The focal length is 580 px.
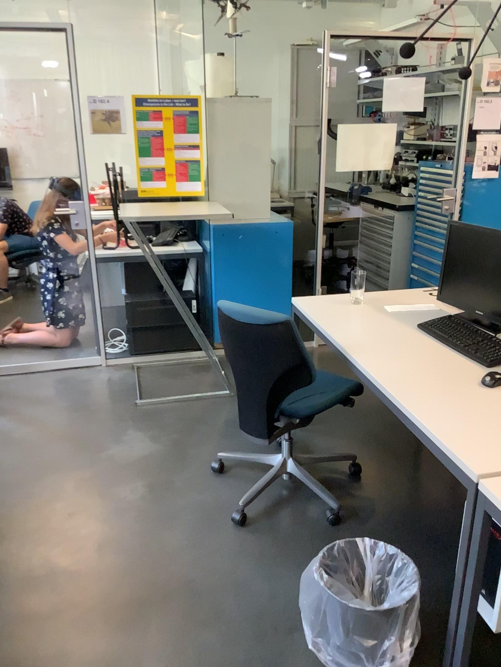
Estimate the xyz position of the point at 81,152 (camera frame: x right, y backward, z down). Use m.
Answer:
(-1.02, -3.50, -1.09)

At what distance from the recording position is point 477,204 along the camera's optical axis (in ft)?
13.5

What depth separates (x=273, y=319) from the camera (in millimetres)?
2098

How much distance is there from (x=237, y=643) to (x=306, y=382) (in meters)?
0.94

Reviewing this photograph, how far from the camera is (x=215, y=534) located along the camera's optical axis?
233 cm

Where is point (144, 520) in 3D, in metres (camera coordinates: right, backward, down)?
(-0.44, -2.41, 0.78)

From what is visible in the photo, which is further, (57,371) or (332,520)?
(57,371)

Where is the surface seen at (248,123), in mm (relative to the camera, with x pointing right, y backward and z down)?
(-13, -3750, -1360)

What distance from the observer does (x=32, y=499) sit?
2545 mm

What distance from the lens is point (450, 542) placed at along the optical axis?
89.8 inches

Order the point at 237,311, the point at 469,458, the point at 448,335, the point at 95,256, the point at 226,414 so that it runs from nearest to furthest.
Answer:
the point at 469,458 → the point at 237,311 → the point at 448,335 → the point at 226,414 → the point at 95,256

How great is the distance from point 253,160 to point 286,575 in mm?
2646

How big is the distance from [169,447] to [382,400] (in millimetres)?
1414

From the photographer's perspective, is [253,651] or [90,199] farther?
[90,199]

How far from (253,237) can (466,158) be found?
1642 mm

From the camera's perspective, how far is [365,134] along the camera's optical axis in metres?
3.95

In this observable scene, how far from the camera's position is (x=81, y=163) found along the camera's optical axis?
11.5 ft

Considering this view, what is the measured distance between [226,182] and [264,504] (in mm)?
2228

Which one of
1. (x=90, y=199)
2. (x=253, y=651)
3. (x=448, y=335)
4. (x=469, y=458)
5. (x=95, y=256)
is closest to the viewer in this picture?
(x=469, y=458)

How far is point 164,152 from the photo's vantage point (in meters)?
3.63

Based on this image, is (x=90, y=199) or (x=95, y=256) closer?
(x=90, y=199)

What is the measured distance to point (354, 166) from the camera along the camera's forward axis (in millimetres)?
3997

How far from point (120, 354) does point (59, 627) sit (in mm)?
2341
